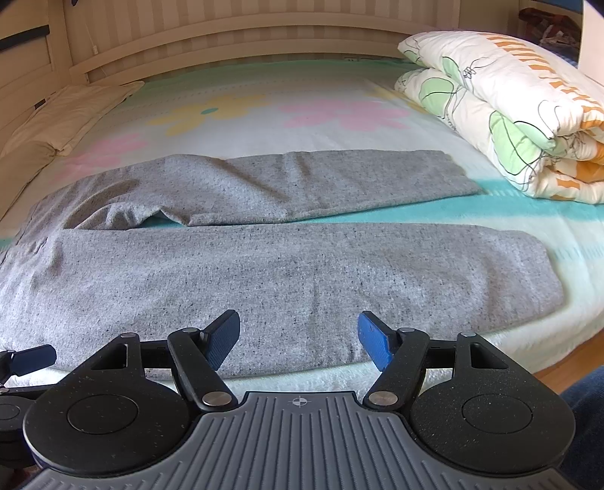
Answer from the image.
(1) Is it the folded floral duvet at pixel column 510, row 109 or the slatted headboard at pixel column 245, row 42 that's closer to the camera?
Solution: The folded floral duvet.
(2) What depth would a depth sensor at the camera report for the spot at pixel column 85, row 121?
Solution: 659 millimetres.
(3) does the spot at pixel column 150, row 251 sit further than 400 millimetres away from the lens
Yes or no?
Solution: No.
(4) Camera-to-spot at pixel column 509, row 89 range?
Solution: 291 millimetres.
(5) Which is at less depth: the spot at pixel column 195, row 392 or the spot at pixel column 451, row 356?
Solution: The spot at pixel column 195, row 392.
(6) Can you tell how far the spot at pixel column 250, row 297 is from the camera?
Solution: 244 millimetres.
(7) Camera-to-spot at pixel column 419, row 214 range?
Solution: 321 millimetres.
